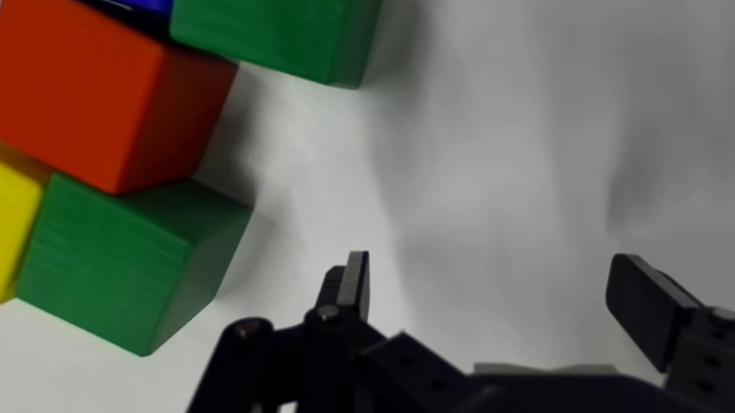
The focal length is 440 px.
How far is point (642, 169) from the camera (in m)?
0.178
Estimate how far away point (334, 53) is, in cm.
12.7
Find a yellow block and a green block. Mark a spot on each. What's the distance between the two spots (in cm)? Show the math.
Yellow block: pixel (24, 175), depth ≈ 14.1 cm
Green block: pixel (129, 255), depth ≈ 14.5 cm
Offset across the image ≈ 4.1 cm
Depth offset = 14.5 − 14.1 = 0.4 cm
Distance = √(offset across the image² + depth offset²) = √(4.1² + 0.4²) = 4.1 cm
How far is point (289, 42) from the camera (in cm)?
12.7
